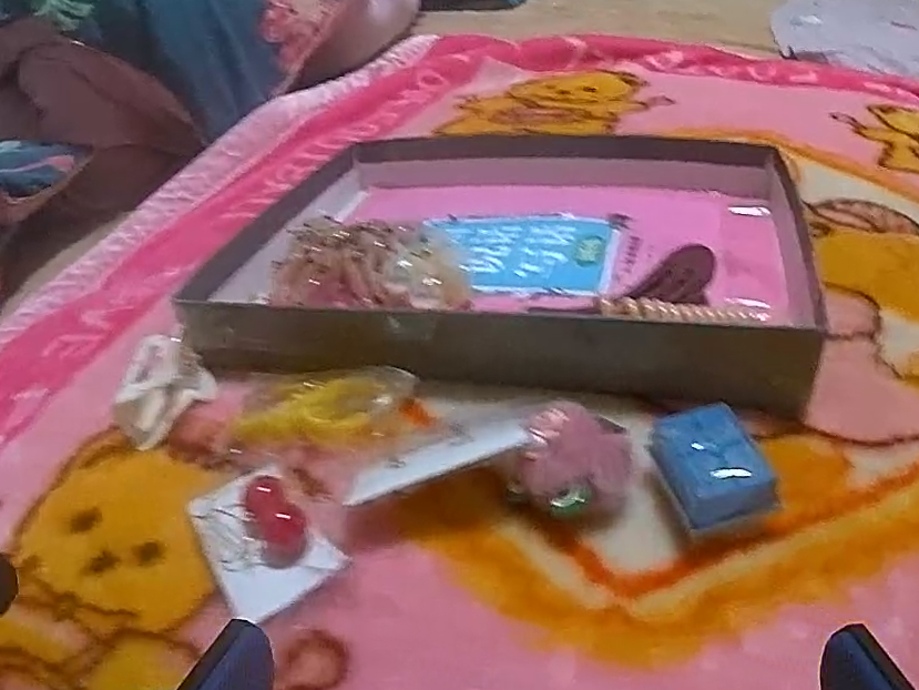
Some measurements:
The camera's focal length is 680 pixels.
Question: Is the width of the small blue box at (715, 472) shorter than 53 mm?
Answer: Yes.

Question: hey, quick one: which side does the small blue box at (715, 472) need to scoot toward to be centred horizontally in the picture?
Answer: Left.

